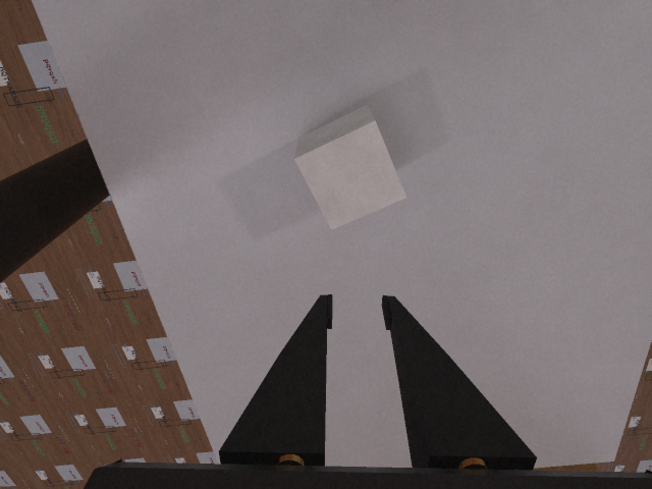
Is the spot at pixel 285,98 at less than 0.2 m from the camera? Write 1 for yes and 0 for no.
0

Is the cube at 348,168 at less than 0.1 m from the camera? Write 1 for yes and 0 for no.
0

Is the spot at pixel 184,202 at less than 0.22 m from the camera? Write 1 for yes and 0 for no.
0

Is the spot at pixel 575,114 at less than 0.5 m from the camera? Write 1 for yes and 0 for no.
1

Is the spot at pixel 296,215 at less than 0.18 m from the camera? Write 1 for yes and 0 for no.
0

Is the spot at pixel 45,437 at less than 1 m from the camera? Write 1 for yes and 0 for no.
0

